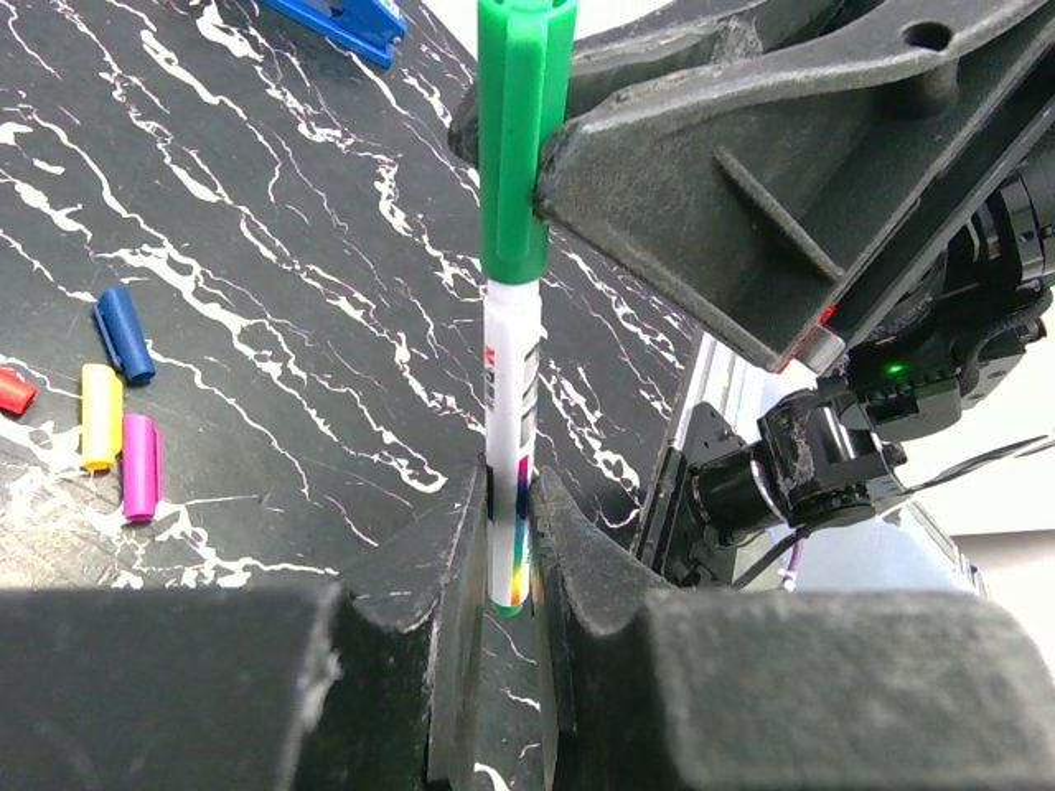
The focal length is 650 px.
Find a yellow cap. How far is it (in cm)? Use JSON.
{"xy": [101, 386], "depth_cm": 25.6}
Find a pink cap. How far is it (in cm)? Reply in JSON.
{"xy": [140, 457], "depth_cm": 25.4}
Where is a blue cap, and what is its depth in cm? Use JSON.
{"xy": [116, 312], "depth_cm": 27.2}
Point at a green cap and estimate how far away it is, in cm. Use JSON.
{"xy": [525, 37], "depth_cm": 7.5}
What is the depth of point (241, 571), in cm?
26.9
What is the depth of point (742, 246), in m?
0.130
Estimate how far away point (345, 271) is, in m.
0.378
